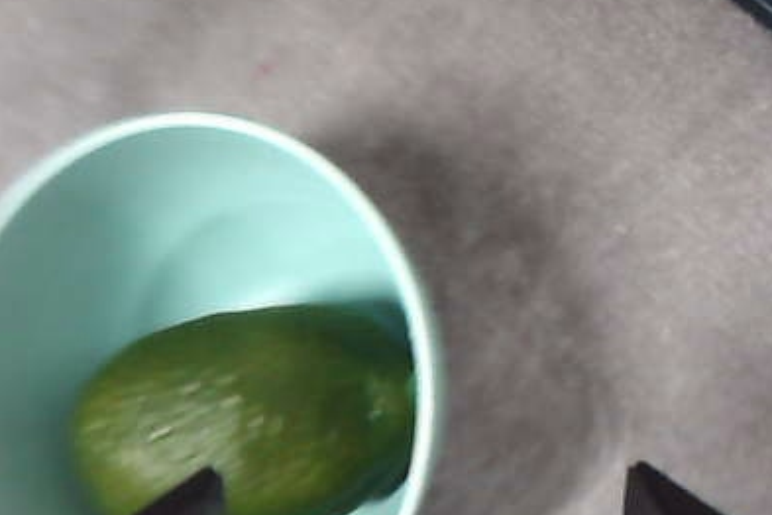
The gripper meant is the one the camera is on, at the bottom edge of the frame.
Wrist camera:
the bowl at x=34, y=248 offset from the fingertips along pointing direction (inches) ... 4
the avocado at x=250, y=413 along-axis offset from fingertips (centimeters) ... 6
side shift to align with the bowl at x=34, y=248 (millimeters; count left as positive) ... +90
